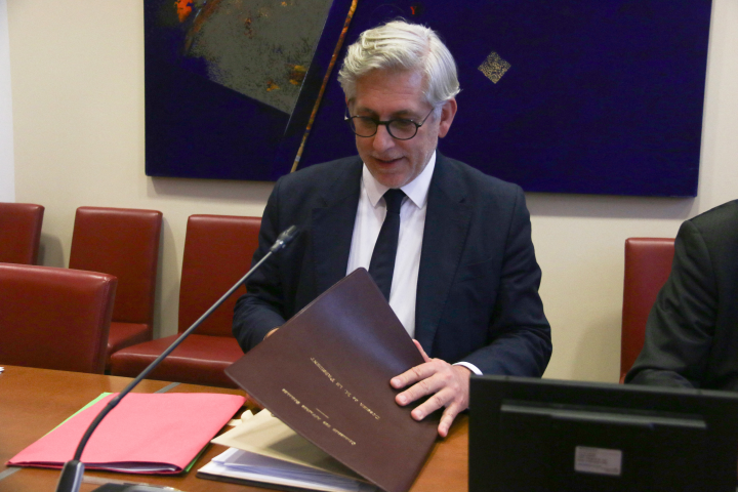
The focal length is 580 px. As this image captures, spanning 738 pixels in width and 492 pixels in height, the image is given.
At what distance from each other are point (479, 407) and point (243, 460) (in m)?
0.42

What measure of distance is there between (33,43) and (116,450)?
2800 mm

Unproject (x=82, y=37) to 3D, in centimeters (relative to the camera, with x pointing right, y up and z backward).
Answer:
(-143, 104, -287)

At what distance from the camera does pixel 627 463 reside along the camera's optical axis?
1.84 feet

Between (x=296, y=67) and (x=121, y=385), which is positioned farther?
(x=296, y=67)

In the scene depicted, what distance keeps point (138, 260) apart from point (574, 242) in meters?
1.94

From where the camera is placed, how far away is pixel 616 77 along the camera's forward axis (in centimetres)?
224

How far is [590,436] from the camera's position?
22.2 inches

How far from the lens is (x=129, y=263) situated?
266 centimetres

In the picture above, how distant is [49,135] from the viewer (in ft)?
9.79

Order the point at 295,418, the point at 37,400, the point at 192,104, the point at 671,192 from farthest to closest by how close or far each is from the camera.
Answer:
the point at 192,104 → the point at 671,192 → the point at 37,400 → the point at 295,418

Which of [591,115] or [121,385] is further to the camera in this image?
[591,115]

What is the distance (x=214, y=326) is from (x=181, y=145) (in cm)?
89

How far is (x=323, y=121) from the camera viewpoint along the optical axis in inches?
100

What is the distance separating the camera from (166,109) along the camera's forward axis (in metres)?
2.73

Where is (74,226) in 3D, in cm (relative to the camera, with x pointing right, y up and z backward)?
(-144, 10, -281)

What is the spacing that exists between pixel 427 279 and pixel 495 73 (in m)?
1.30

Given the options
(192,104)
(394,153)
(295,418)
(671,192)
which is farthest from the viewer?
(192,104)

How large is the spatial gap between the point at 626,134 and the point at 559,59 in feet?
1.30

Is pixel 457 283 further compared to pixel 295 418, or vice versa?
pixel 457 283

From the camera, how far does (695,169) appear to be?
2217mm

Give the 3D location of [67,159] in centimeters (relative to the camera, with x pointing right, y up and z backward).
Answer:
(-156, 45, -297)

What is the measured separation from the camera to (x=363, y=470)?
2.48ft
